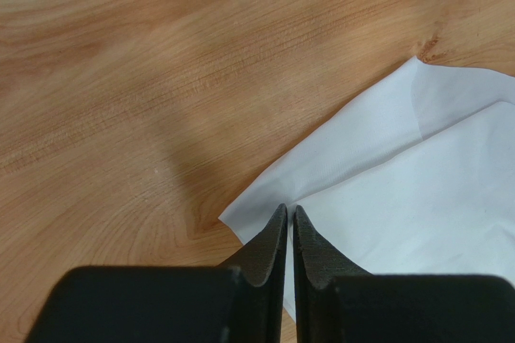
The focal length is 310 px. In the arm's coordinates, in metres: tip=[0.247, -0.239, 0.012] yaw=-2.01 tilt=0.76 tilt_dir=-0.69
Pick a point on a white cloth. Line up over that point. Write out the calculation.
White cloth: at (438, 193)
Going straight down, the gripper lands at: (288, 211)
Error right in the image ~ 0.086 m
Error up in the image ~ 0.005 m
Image right, in the arm's axes = (cos(yaw), sin(yaw)) = (cos(-2.01), sin(-2.01)) = (-0.425, -0.905)
Image up, in the arm's axes = (-sin(yaw), cos(yaw)) = (0.905, -0.425)
Move = error right * image right + error up * image up = 0.086 * (-0.425, -0.905) + 0.005 * (0.905, -0.425) = (-0.032, -0.080) m
Goal = tip + move = (0.247, -0.239) + (-0.032, -0.080) = (0.215, -0.319) m
Length of the move = sqrt((-0.032)**2 + (-0.080)**2) = 0.086 m
Already lined up (within 0.02 m)? 0.086 >= 0.02, so no
